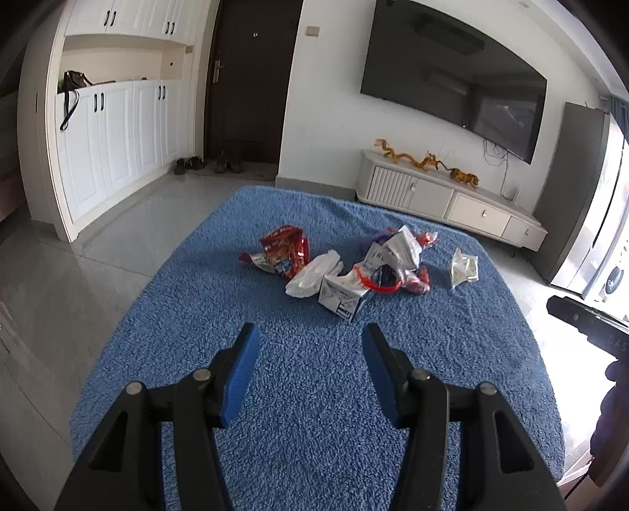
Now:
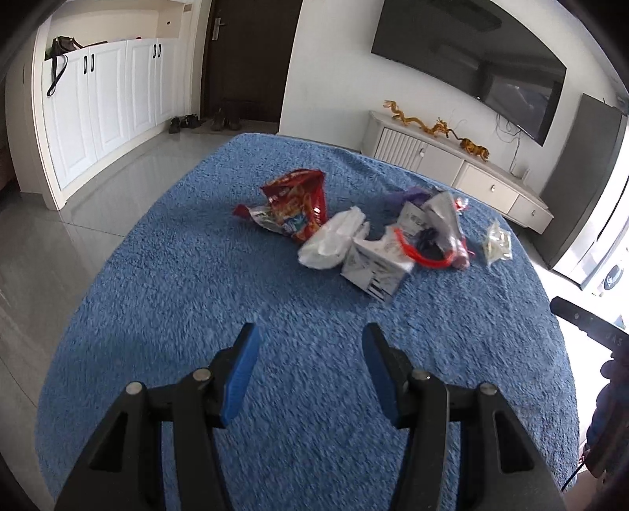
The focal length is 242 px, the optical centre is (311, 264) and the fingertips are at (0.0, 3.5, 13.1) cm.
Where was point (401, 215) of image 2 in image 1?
[368, 254]
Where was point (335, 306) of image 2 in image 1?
[313, 323]
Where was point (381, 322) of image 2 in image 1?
[348, 334]
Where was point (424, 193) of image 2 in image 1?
[387, 235]
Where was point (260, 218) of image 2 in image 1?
[259, 262]
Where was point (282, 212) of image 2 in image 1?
[274, 257]
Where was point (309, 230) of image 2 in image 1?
[294, 270]
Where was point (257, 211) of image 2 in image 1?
[257, 256]
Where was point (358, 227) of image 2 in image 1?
[334, 265]
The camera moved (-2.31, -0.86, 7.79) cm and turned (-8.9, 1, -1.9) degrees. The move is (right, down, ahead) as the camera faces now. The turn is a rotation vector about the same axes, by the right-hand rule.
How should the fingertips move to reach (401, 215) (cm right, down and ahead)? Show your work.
In image 1: (368, 254)
Lens distortion: too large to triangulate
Estimated depth ≈ 24.1 cm
Right of the camera ≈ 9.6 cm
Down from the camera ≈ -5.3 cm
From the fingertips = (right, down, depth) − fingertips = (9.6, -5.3, 24.1) − (0.0, 3.5, 13.1) = (9.6, -8.8, 11.0) cm
If I closed now, would that point be between the fingertips? no
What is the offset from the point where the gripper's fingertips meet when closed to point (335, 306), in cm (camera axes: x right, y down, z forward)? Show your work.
In image 1: (313, 323)
Lens distortion: small
With the camera's turn undone = (313, 323) rotated by (8.9, -1, 1.9) degrees = (307, 284)
Shift in x = 307 − 335 = -28 px
Pixels from centre = 307 − 311 = -4 px
Depth = (focal length × move right − pixels from centre × move ahead) ÷ shift = (242 × (-2.31) − (-4) × 7.79) ÷ (-28) = (-559.02 − (-31.16)) ÷ (-28) = -527.86 ÷ (-28) = 18.9 cm
Right of the camera = (x − centre x) × depth ÷ focal length = (335 − 311) × 18.9 ÷ 242 = 1.9 cm
Down from the camera = (y − centre y) × depth ÷ focal length = (306 − 264) × 18.9 ÷ 242 = 3.3 cm
From the fingertips = (right, down, depth) − fingertips = (1.9, 3.3, 18.9) − (0.0, 3.5, 13.1) = (1.9, -0.2, 5.8) cm
If I closed now, would that point be between the fingertips? no
